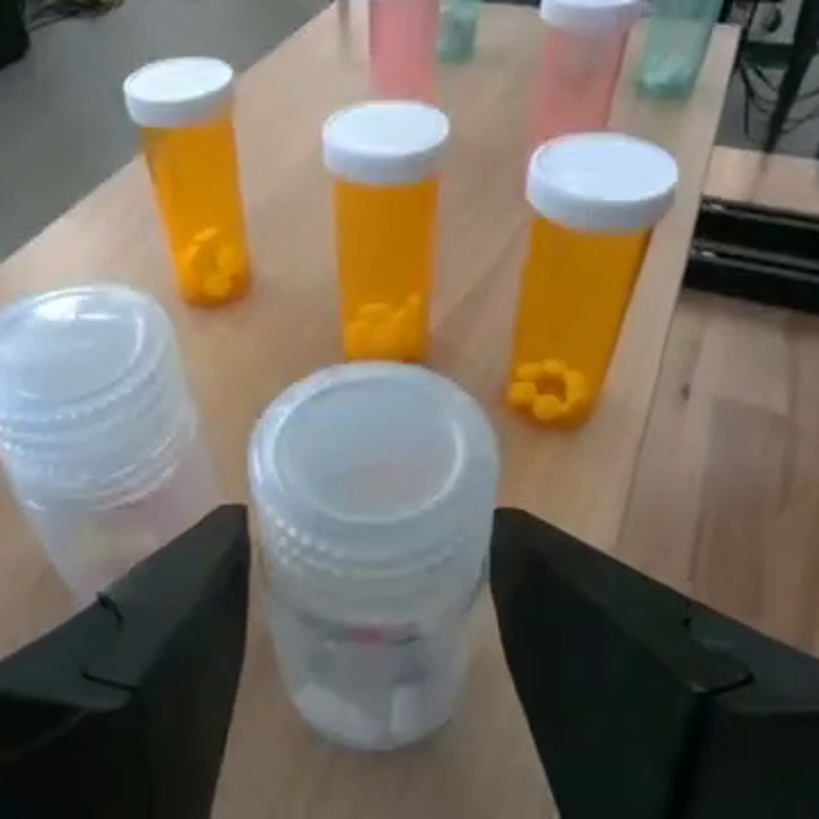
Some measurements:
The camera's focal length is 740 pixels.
Would pushing the white cap at pixel [601, 174] to the right, as seen from the camera, move it toward the pink bottle at pixel [406, 83]?
No
Which side of the pink bottle at pixel [406, 83], right or left, should a spoon go if it must sit between the pink bottle at pixel [406, 83] and the white cap at pixel [601, 174] in the picture?
Right
If a radar at the camera scanned the scene, which of the white cap at pixel [601, 174] or the pink bottle at pixel [406, 83] would give the shorter echo delay?
The white cap
